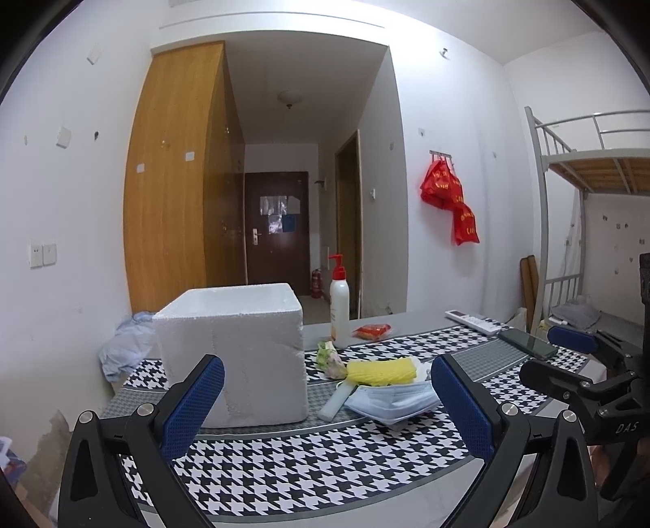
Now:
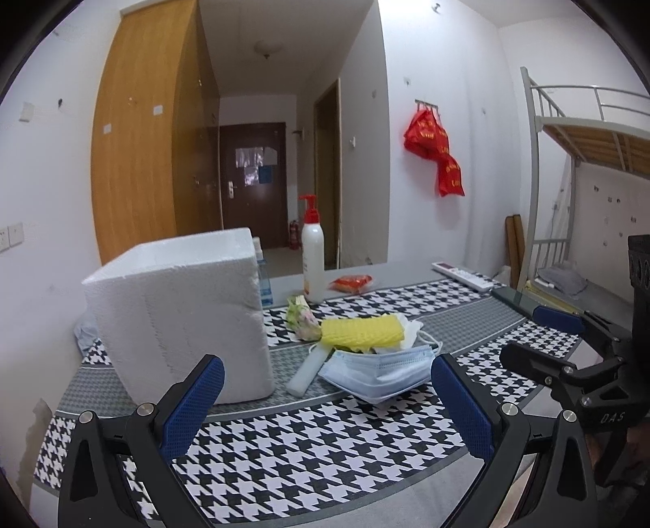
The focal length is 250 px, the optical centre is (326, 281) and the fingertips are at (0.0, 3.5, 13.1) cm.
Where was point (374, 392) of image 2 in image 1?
[389, 414]
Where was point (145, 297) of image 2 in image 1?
[212, 334]
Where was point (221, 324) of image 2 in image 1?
[272, 360]
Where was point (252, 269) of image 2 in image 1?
[299, 319]
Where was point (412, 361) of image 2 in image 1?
[421, 391]
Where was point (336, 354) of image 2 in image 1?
[359, 389]
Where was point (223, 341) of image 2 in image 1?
[271, 374]
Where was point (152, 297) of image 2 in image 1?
[218, 335]
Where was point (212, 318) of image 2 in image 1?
[266, 355]
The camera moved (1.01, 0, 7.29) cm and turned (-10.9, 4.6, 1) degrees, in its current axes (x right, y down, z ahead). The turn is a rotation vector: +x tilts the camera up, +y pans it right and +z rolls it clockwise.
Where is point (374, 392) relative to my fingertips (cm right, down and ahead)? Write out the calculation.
Same point in image 1: (389, 414)
Lens distortion: too large to triangulate
Depth by eye ≈ 21.4 cm
Right of the camera ≈ 4.4 cm
Down from the camera ≈ 10.3 cm
From the fingertips = (right, down, depth) − fingertips = (4.4, 10.3, 21.4) − (0.0, 3.5, 13.1) = (4.4, 6.8, 8.3) cm
Would the fingertips close on that exact spot? no
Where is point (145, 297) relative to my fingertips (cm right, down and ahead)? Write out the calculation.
Same point in image 1: (212, 334)
Lens distortion: too large to triangulate
Depth by eye ≈ 17.0 cm
Right of the camera ≈ -15.3 cm
Down from the camera ≈ 1.3 cm
From the fingertips = (right, down, depth) − fingertips = (-15.3, 1.3, 17.0) − (0.0, 3.5, 13.1) = (-15.3, -2.2, 3.9) cm
Would the fingertips close on that exact spot? no
